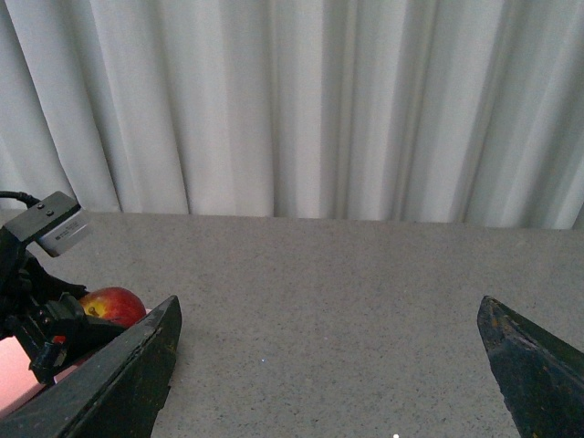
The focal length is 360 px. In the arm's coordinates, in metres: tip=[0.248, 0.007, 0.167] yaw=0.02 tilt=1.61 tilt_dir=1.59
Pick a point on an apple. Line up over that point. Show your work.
Apple: pixel (114, 304)
Going straight down, the gripper lands: below the image
Error right in the image ≈ -0.188 m
Error up in the image ≈ 0.199 m
Image right, in the arm's axes = (cos(yaw), sin(yaw)) = (cos(0.02), sin(0.02)) = (1.000, 0.020)
Image up, in the arm's axes = (-sin(yaw), cos(yaw)) = (-0.020, 1.000)
Move = error right · image right + error up · image up = -0.188 · (1.000, 0.020) + 0.199 · (-0.020, 1.000) = (-0.192, 0.195) m
Goal = tip + move = (0.248, 0.007) + (-0.192, 0.195) = (0.056, 0.202) m
Length of the move = √((-0.192)² + 0.195²) = 0.274 m
Lined up before moving (within 0.02 m)? 0.274 ≥ 0.02, so no
